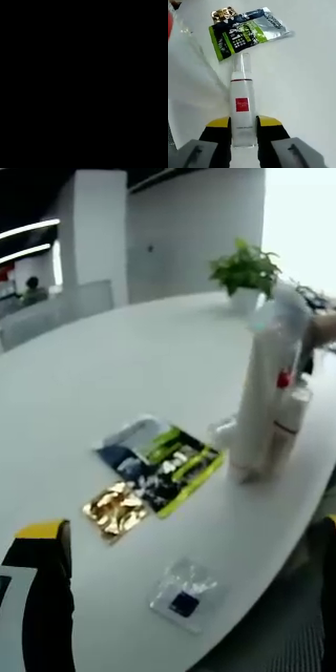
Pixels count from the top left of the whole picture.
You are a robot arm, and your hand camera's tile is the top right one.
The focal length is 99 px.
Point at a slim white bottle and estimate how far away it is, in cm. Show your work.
Position in the image: (243, 101)
Edge pixels: (230, 100), (254, 99)
Size in pixels = √((254 − 230)² + (100 − 99)²) = 24 px
True size ≈ 2.8 cm
Depth = focal length × true size ÷ size in pixels = 99 × 2.8 ÷ 24 = 11.5 cm
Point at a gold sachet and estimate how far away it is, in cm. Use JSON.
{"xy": [221, 13], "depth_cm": 22.8}
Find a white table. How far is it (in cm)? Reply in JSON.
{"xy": [321, 68], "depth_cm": 13.8}
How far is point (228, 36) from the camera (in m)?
0.181
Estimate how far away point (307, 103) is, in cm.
12.0
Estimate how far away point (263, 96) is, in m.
0.133
